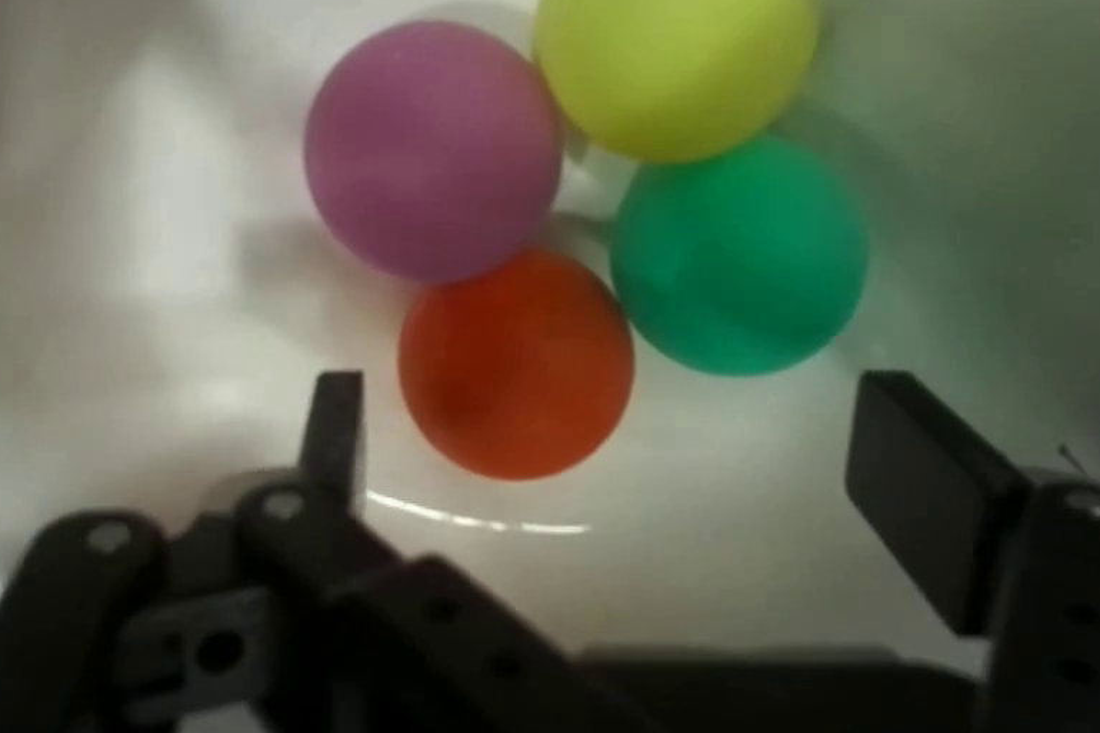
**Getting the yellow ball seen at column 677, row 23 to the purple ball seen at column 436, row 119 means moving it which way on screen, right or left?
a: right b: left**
b

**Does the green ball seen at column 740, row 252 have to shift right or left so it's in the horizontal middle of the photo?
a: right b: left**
b

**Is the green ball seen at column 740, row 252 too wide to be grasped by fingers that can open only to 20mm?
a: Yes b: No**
a

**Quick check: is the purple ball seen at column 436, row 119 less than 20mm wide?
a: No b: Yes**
a

